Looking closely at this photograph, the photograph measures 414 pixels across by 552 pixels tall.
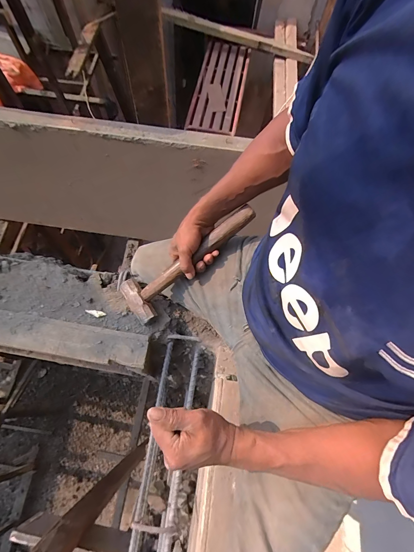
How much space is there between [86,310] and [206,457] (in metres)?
0.403

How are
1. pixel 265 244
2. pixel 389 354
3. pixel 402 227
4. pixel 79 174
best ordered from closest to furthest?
1. pixel 402 227
2. pixel 389 354
3. pixel 265 244
4. pixel 79 174

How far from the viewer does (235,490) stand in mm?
456

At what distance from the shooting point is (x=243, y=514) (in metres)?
0.427

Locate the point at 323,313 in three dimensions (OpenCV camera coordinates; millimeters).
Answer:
(112, 37, 279)

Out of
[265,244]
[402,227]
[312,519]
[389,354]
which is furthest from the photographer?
[312,519]

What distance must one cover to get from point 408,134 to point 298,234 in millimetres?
133

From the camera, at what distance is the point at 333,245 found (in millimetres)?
250

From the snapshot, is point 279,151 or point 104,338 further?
point 104,338

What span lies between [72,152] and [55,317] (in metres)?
0.527

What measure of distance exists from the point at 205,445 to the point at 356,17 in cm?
42.6

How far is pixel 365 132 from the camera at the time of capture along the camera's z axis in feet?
0.669

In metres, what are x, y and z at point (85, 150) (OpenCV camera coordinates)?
(-0.361, -0.372, 0.842)

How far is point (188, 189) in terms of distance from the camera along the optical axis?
86.7 centimetres

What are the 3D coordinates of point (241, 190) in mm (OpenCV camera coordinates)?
(58, -147, 495)

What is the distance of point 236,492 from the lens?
0.453 meters

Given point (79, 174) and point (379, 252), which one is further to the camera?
point (79, 174)

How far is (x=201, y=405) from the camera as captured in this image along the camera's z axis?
2.649 ft

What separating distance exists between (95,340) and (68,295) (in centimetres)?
12.9

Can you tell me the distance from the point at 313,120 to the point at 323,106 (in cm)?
1.4

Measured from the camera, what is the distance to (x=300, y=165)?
0.268 metres

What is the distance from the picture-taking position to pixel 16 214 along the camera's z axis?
1.056 meters

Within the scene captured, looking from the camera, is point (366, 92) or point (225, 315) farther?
point (225, 315)
